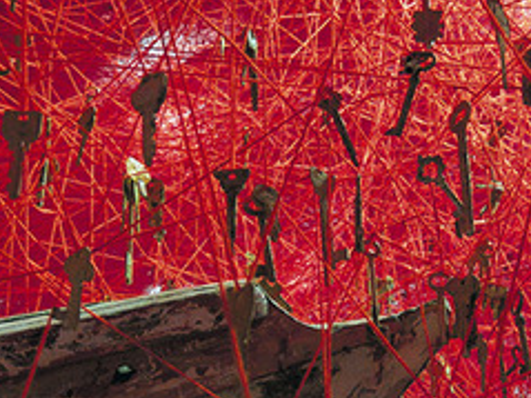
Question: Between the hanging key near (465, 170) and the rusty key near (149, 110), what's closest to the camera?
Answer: The rusty key

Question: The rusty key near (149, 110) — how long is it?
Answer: 53mm

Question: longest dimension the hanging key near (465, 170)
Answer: 92mm

